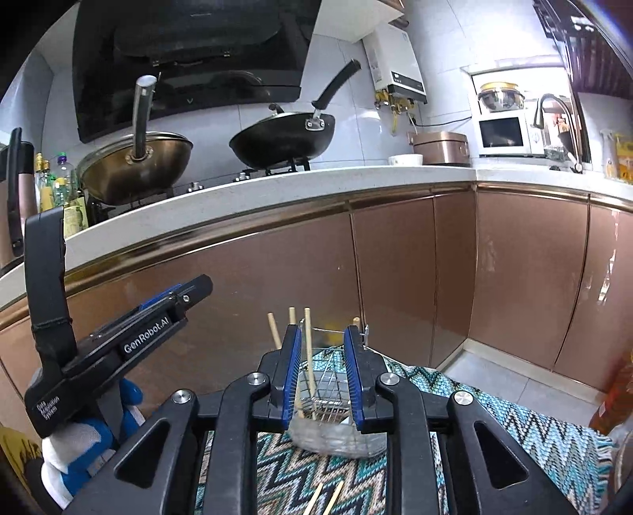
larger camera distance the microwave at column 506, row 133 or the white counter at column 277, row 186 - The microwave
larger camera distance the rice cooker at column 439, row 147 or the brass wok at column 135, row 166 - The rice cooker
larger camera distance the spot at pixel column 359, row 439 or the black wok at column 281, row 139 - The black wok at column 281, row 139
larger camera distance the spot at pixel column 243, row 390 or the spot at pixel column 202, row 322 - The spot at pixel column 202, row 322
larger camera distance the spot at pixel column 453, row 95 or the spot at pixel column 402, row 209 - The spot at pixel column 453, row 95
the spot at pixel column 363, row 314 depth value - 52.9 cm
